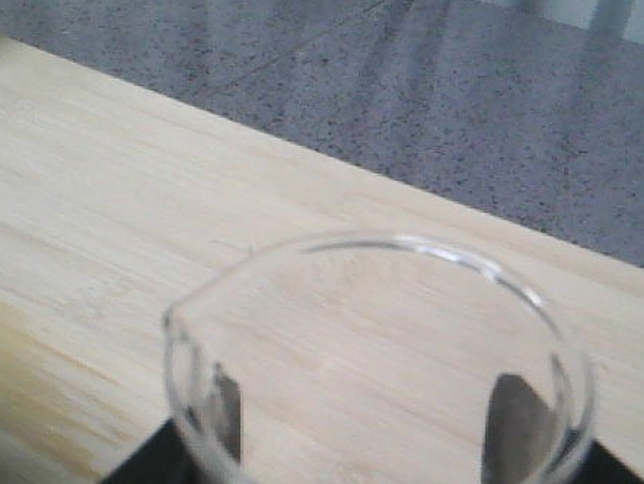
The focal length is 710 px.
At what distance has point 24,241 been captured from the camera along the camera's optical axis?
0.20 meters

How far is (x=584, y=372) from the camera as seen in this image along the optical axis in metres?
0.16

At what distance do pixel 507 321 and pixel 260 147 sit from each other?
180 millimetres

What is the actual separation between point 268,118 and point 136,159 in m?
0.09

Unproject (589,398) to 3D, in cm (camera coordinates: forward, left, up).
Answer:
(15.0, -5.7, -3.4)

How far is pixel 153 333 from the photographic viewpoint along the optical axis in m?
0.18

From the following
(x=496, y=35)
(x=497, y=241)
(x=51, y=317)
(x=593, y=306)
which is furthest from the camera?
(x=496, y=35)

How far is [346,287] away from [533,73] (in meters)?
0.35

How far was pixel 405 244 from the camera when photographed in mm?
103

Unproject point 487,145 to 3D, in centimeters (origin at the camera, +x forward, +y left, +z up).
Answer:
(32.6, -7.7, 4.5)

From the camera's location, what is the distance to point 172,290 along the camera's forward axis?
19.0cm

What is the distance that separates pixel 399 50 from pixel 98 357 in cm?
30.3

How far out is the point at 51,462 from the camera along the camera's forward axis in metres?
0.14

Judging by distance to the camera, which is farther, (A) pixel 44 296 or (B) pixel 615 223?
(B) pixel 615 223

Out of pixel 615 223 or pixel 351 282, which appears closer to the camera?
pixel 351 282

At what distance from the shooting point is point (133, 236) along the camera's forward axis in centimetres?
20.8

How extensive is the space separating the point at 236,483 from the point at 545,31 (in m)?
0.47

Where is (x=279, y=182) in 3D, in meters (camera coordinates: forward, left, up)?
(0.242, 0.014, 0.020)

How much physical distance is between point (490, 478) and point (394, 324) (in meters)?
0.03

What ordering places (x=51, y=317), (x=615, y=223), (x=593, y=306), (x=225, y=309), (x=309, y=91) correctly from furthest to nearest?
(x=309, y=91) > (x=615, y=223) > (x=593, y=306) > (x=51, y=317) > (x=225, y=309)

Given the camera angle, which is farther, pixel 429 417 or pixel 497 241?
pixel 497 241

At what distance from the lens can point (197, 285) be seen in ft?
0.63

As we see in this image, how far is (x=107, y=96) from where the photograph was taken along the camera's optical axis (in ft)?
0.91
